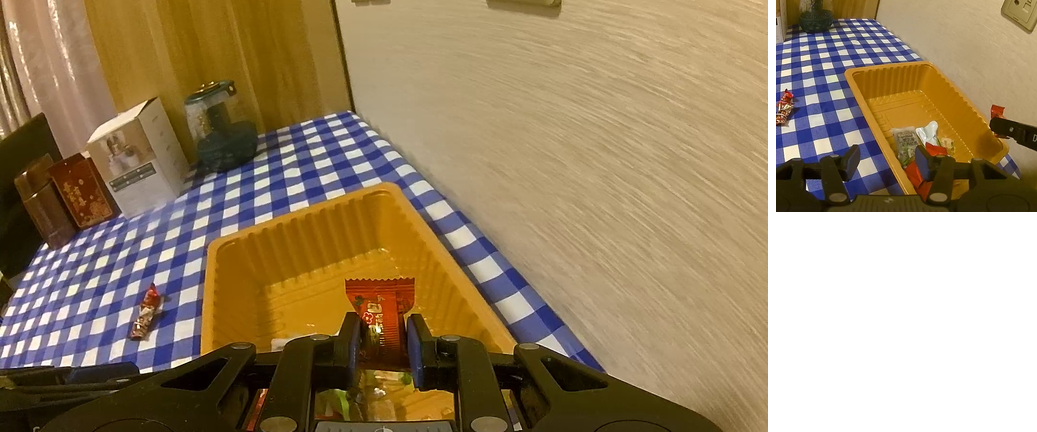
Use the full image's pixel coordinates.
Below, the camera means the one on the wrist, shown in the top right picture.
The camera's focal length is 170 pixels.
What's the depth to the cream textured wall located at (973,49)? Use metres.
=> 0.392 m.
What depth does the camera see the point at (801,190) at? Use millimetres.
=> Roughly 55 mm.
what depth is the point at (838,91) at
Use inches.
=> About 13.7 in.
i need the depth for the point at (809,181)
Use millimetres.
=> 204 mm.
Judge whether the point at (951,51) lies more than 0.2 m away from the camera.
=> yep
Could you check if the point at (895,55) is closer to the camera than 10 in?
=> nope
